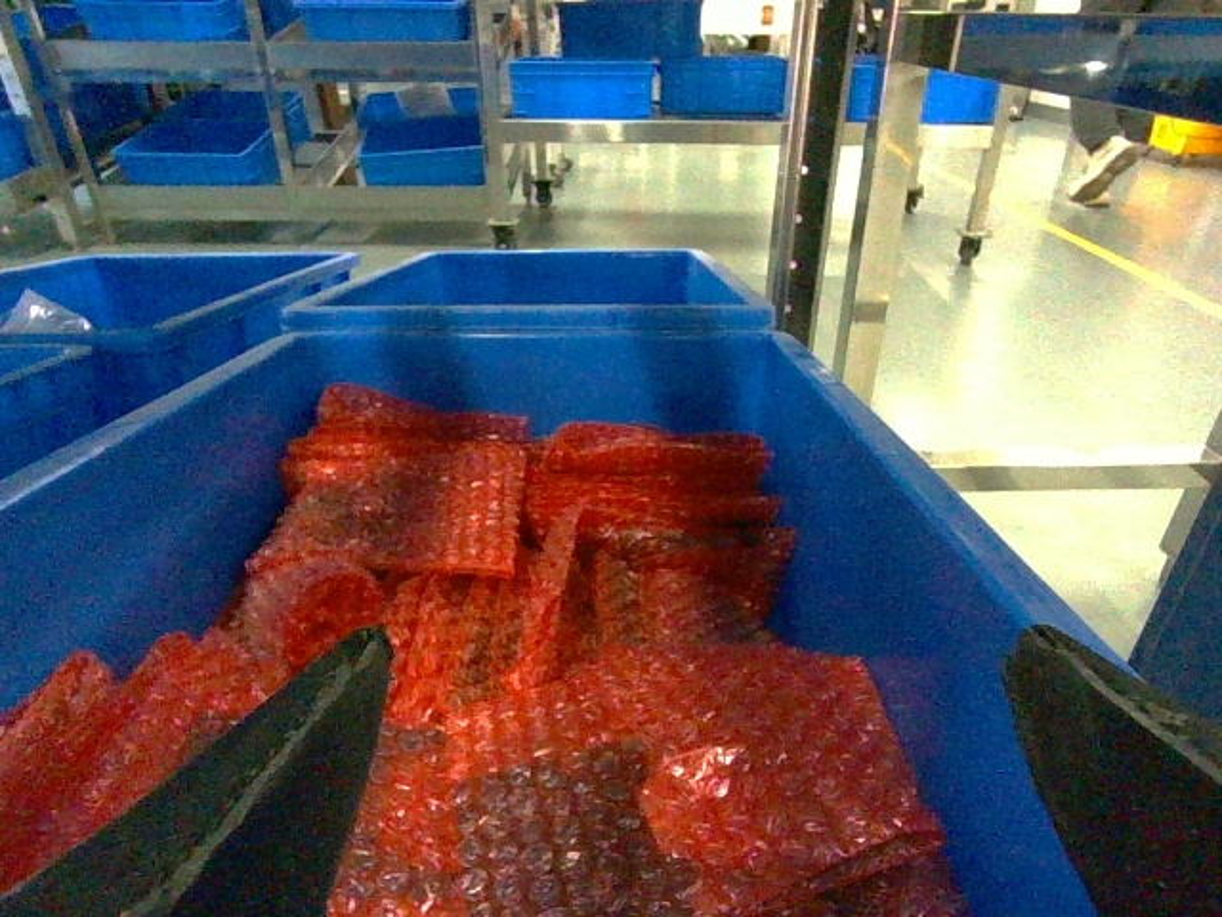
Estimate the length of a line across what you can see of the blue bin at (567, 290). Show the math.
Real size ≈ 35.5 cm
Edges: (325, 290), (753, 290)
Size in the image = 753 - 325 = 428 px
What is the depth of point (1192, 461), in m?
0.91
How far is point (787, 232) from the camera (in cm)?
77.1
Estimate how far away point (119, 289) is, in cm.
95.4
